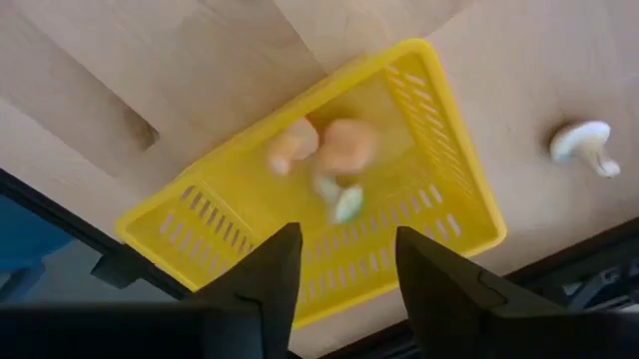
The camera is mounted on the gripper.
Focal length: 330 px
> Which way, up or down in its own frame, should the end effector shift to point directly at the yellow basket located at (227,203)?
down
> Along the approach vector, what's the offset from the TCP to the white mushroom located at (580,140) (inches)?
approximately 3.1 inches
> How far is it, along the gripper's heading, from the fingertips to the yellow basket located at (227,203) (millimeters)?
approximately 89 millimeters
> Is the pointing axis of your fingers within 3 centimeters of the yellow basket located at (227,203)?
no
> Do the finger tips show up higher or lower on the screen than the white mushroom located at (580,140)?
lower
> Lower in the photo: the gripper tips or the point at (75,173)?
the gripper tips
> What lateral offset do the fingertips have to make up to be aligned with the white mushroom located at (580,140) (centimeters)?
right: 13.1 centimeters
